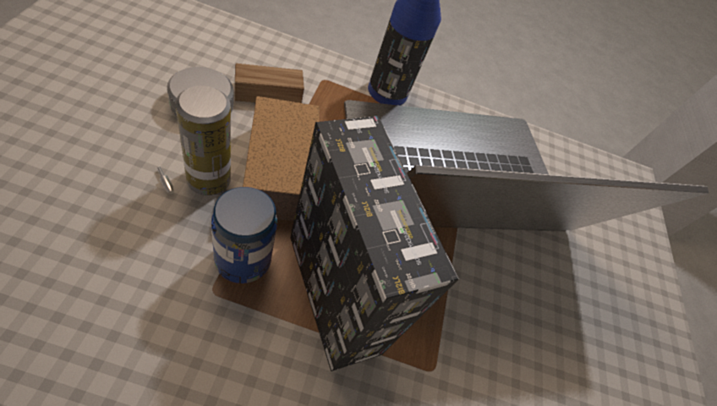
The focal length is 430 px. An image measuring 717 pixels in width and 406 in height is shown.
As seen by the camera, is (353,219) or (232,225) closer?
(353,219)

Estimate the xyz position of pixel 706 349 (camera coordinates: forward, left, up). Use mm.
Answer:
(1389, -1117, -471)

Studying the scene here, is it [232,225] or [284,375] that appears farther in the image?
[284,375]

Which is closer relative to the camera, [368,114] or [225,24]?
[368,114]

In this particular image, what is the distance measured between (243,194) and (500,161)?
42.2 centimetres

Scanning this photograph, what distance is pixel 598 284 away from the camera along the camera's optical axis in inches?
23.56

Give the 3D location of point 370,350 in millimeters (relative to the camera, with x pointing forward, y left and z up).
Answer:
(427, -12, -146)

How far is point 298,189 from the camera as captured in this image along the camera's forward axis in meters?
0.496

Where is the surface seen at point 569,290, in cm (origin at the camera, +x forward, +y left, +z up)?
(58.1, -28.3, -11.8)

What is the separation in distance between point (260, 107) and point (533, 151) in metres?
0.440

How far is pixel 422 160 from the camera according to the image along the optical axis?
634 mm

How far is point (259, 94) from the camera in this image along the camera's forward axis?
2.047ft

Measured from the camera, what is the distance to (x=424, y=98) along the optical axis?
2.410ft

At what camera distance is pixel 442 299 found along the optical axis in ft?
1.734

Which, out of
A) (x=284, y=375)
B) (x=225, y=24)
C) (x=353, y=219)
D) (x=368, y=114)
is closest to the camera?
(x=353, y=219)

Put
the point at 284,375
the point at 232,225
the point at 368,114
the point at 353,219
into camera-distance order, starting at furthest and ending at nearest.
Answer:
the point at 368,114 > the point at 284,375 > the point at 232,225 > the point at 353,219

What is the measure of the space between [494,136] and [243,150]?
39.6cm

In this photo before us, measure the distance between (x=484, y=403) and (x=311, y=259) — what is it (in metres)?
0.245

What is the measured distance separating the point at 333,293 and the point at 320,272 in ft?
0.113

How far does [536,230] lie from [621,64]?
217.3 centimetres

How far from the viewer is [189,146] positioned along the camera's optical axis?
18.06 inches

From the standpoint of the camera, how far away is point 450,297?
1.747 feet

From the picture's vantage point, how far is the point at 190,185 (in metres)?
0.521
